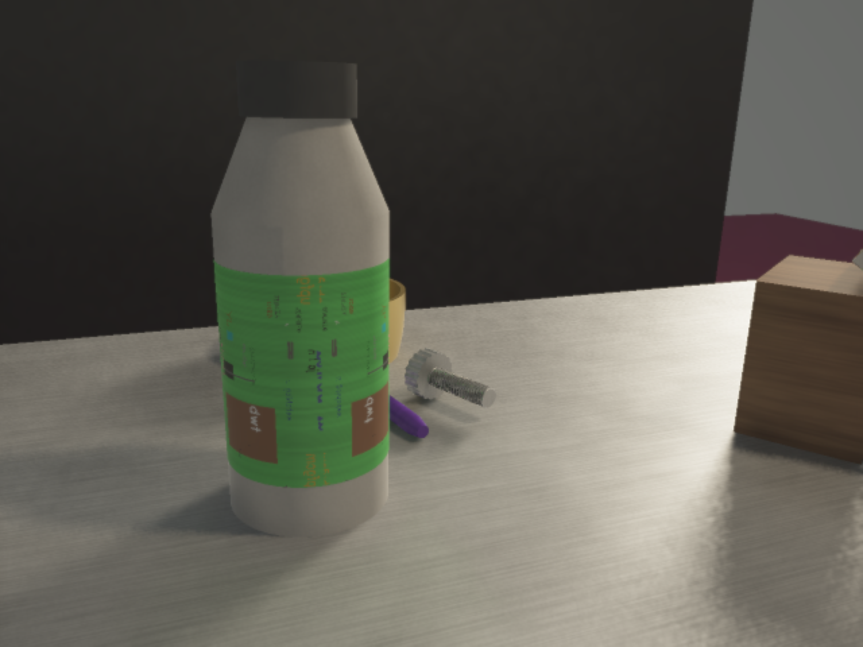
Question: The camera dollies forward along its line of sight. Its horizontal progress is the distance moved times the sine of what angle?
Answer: Roughly 73°

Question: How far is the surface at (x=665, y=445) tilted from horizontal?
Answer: Roughly 0°

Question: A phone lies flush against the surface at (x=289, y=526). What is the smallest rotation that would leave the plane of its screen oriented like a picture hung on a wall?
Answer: Roughly 0°

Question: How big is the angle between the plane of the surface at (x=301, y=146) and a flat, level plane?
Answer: Roughly 67°

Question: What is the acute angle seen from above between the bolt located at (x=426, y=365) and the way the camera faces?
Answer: Roughly 44°

